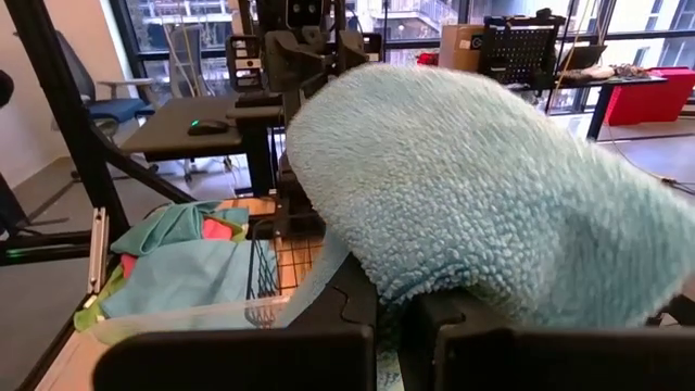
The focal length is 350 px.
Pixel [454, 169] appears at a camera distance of nine centimetres.
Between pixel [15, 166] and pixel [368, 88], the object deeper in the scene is pixel [15, 166].
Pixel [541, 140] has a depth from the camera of nine centimetres.
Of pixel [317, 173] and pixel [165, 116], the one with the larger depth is pixel [165, 116].
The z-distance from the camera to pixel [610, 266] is eight centimetres.
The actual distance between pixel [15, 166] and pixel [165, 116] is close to two hundred forty-three centimetres.
